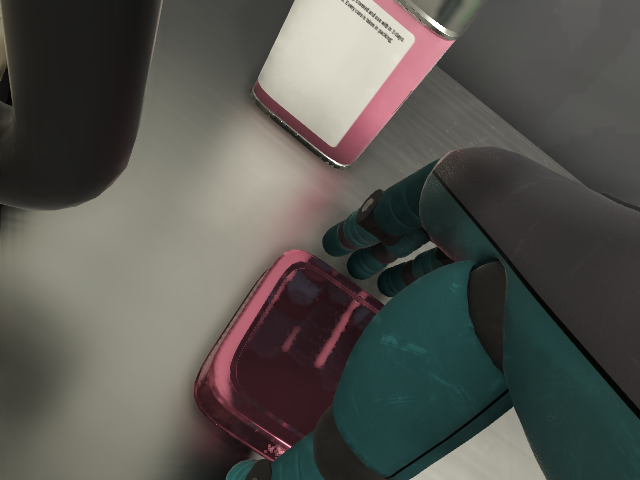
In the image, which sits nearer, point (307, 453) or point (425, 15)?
point (307, 453)

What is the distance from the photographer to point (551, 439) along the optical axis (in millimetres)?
62

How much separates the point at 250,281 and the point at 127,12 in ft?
0.46

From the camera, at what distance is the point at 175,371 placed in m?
0.16

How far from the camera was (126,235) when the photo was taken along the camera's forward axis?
0.18m

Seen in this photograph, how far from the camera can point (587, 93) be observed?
0.37 m

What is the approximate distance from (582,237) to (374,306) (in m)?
0.13

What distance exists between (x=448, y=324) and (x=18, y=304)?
0.14m

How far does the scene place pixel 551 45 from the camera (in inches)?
14.16

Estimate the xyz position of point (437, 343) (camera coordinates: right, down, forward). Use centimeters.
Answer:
(2.1, 1.8, 8.0)

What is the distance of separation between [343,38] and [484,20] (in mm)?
215

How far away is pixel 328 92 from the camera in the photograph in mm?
231

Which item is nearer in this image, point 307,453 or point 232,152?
point 307,453

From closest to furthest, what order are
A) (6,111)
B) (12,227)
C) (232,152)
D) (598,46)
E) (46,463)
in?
(6,111) < (46,463) < (12,227) < (232,152) < (598,46)

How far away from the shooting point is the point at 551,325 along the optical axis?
0.06 metres

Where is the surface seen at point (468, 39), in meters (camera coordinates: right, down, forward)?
(0.125, -0.169, 0.379)

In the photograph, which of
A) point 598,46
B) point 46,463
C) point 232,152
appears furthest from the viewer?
point 598,46

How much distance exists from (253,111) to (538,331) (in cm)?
21.8

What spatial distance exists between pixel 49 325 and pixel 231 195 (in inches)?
3.72

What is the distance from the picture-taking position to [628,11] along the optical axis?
0.33 metres

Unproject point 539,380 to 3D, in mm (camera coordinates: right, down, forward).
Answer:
(31, 20, 63)

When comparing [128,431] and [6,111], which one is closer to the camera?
[6,111]

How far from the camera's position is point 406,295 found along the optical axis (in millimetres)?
89
